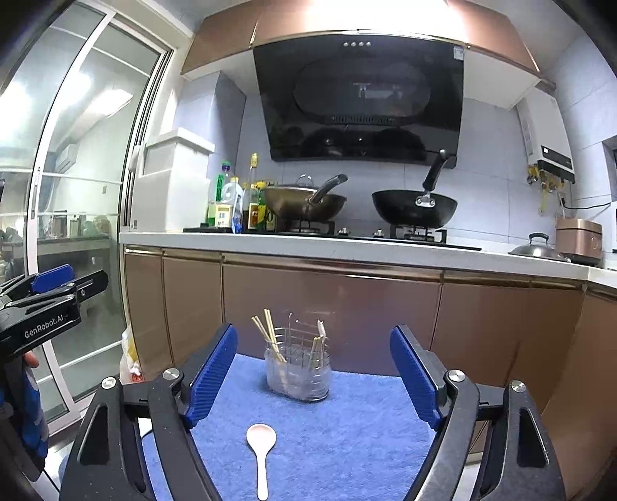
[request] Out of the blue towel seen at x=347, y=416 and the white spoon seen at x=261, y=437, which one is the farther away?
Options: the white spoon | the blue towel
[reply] the blue towel
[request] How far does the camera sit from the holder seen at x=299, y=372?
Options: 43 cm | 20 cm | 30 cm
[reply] 43 cm
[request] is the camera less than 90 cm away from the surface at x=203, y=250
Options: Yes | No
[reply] Yes
